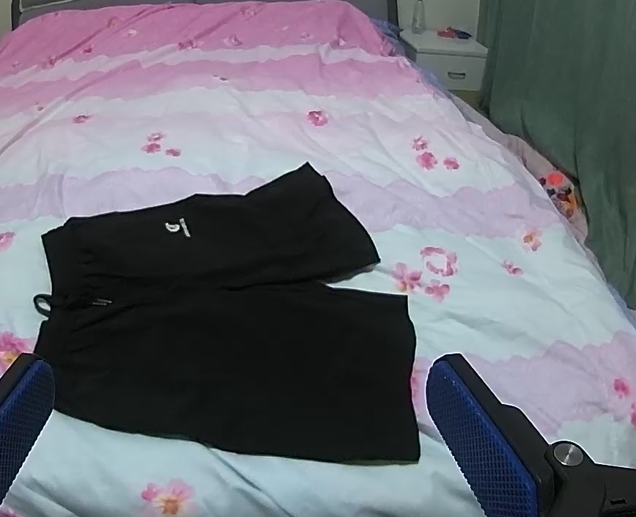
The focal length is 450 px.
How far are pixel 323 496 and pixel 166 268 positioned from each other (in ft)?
1.264

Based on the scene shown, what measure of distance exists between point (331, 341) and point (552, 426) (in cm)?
31.8

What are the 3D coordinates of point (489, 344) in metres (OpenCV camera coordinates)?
(0.241, 0.120, 0.596)

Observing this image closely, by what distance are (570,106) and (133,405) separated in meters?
1.829

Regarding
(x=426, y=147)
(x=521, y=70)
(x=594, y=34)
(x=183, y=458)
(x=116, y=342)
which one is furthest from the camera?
(x=521, y=70)

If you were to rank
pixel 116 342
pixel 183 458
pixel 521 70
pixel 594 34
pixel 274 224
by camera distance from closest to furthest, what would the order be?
pixel 183 458
pixel 116 342
pixel 274 224
pixel 594 34
pixel 521 70

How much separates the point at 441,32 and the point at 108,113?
1891mm

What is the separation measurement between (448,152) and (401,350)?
485 millimetres

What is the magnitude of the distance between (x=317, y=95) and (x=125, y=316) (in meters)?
0.758

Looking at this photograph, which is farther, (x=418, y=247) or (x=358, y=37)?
(x=358, y=37)

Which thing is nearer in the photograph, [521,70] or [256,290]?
[256,290]

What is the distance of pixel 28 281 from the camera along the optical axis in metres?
0.609

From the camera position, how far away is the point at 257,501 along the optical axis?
0.413 m

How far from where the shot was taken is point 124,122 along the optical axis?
951mm

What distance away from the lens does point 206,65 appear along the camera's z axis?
4.003 feet

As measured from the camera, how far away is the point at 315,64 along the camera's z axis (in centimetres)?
124.3

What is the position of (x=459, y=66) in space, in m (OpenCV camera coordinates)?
(0.728, -0.918, 2.041)

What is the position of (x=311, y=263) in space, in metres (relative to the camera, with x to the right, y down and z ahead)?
(-0.009, 0.007, 0.660)

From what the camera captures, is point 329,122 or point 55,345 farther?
point 329,122

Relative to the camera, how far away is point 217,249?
0.669 meters

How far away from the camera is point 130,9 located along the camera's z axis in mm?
1484

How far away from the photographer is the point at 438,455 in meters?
0.480

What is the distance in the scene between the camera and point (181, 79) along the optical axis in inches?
45.15
